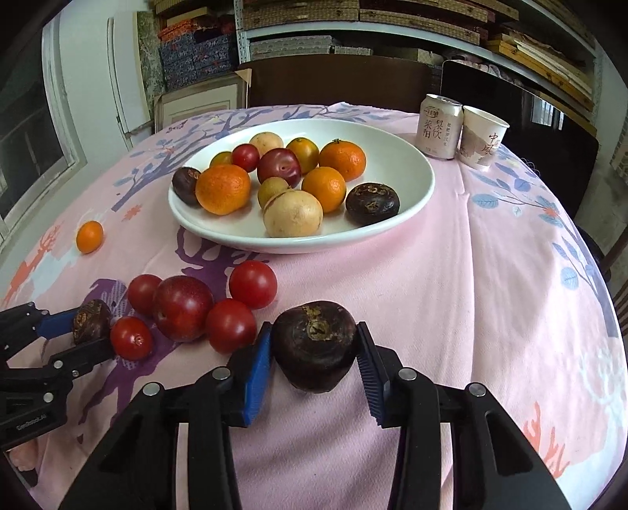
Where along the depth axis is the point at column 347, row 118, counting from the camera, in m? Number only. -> 0.389
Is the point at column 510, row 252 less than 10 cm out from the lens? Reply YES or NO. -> NO
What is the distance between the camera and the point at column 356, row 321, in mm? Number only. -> 140
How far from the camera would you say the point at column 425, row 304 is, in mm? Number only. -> 144
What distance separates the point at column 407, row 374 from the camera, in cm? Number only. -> 7.3
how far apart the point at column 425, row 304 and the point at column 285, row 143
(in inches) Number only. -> 10.3
